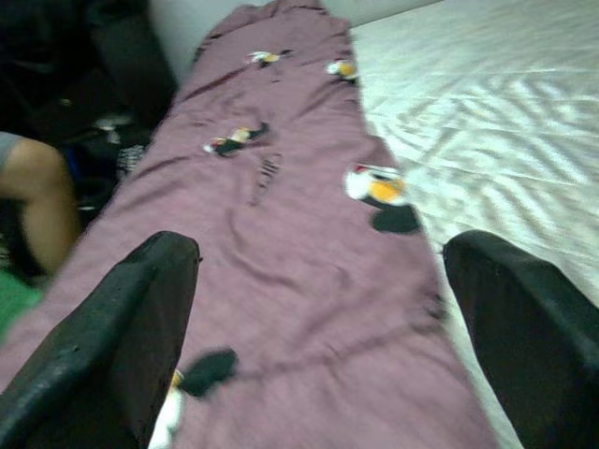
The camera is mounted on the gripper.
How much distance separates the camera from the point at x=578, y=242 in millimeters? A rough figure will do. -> 332 millimetres.
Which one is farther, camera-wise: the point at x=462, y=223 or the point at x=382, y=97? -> The point at x=382, y=97.
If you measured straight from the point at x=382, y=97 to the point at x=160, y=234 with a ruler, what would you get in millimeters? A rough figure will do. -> 683 millimetres.
